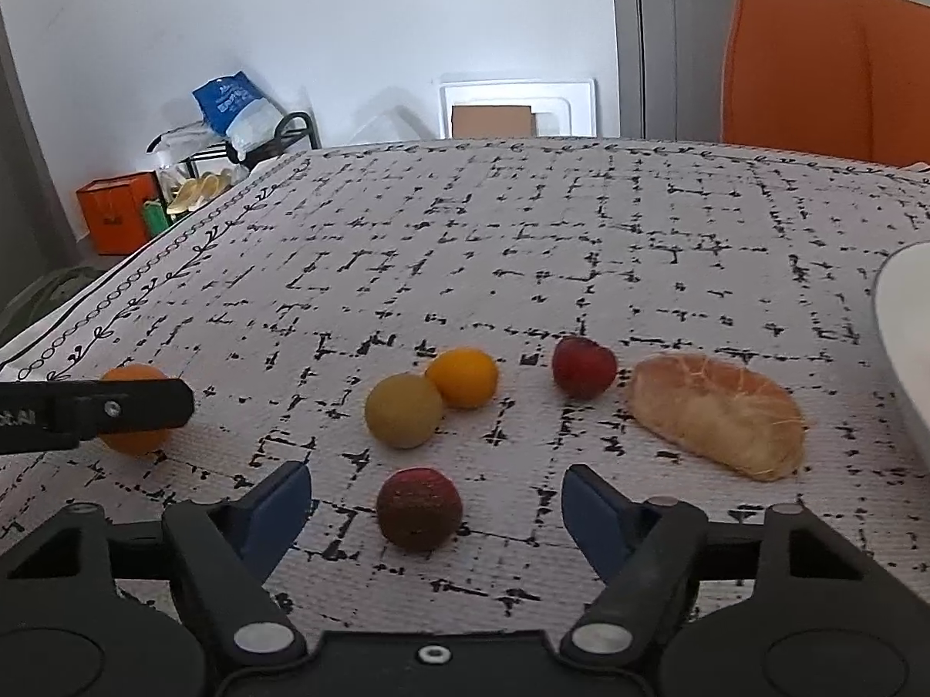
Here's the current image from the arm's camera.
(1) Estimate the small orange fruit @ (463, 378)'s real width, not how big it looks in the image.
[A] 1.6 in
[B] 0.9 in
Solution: B
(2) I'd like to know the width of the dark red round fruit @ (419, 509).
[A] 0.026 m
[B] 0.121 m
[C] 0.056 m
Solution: A
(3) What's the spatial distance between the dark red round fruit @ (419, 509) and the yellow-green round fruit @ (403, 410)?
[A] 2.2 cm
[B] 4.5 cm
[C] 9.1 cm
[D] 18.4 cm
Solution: B
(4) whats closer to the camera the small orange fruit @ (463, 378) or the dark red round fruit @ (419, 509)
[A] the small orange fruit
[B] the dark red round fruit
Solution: B
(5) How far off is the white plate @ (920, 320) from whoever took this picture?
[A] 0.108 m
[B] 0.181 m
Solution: B
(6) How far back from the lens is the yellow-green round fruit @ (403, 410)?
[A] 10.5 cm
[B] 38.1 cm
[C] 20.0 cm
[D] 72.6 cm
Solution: C
